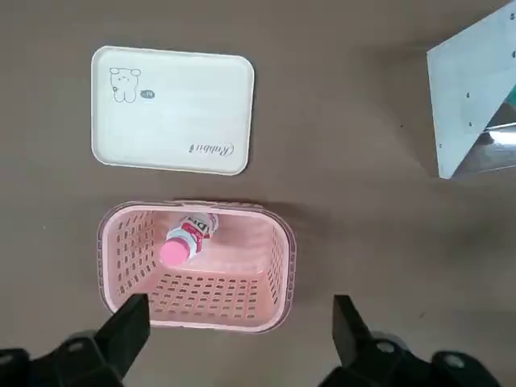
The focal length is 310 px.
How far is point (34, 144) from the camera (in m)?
0.62
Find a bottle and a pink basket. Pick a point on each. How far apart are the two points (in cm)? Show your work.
Bottle: pixel (183, 243), depth ≈ 44.0 cm
Pink basket: pixel (235, 286), depth ≈ 61.7 cm
Difference across the image ≈ 12.6 cm
Depth difference = 61.7 - 44.0 = 17.7 cm
Straight-line distance = sqrt(difference across the image^2 + depth difference^2) = sqrt(12.6^2 + 17.7^2) = 21.7 cm
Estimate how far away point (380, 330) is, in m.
0.67
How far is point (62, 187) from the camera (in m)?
0.63
